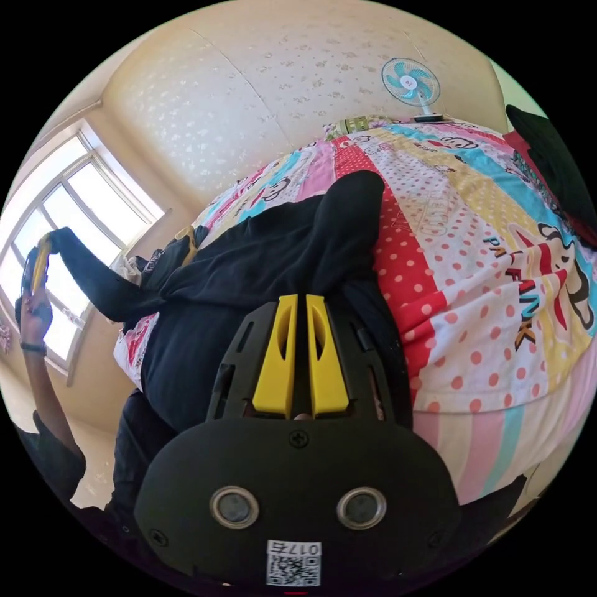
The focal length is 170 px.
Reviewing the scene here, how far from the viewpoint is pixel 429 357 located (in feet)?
0.290

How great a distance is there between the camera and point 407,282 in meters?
0.134

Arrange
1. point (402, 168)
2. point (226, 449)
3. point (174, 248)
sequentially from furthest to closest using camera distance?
point (174, 248)
point (402, 168)
point (226, 449)

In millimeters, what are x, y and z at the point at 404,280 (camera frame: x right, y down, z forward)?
(96, -21, 136)

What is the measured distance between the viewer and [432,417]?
0.235 feet

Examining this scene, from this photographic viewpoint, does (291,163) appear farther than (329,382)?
Yes

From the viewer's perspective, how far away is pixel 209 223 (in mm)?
809

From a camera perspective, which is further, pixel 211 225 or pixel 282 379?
pixel 211 225

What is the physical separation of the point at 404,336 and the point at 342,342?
0.189ft

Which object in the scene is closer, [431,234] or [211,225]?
[431,234]

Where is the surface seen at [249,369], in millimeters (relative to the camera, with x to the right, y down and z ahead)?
(-20, 28, 71)

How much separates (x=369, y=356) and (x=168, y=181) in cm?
236.1

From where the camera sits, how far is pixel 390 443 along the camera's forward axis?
1.58 inches

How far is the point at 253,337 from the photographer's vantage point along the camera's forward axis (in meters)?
0.086

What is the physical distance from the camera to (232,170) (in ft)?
4.220

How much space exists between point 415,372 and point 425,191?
27.9 cm

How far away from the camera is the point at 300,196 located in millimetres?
413

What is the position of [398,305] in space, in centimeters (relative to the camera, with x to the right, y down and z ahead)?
(8.3, 0.1, 12.6)

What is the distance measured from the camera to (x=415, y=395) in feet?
0.278

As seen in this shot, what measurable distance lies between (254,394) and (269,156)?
171.9 centimetres

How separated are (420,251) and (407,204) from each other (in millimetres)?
118

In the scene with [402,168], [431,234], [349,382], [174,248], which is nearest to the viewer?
[349,382]

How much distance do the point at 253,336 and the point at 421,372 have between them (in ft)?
0.346
